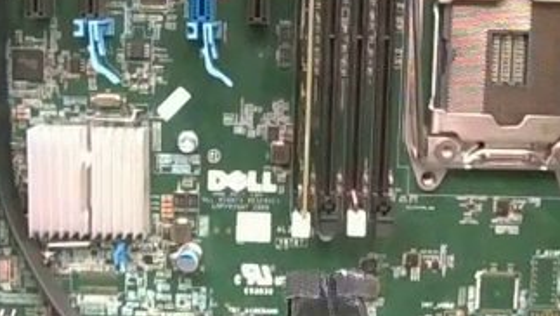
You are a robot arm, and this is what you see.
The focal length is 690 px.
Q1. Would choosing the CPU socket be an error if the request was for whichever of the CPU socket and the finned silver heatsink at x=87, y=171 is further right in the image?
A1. no

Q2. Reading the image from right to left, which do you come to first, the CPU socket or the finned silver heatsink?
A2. the CPU socket

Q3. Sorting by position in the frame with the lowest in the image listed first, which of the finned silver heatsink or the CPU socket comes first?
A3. the finned silver heatsink

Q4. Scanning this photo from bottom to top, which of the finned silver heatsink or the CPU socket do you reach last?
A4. the CPU socket

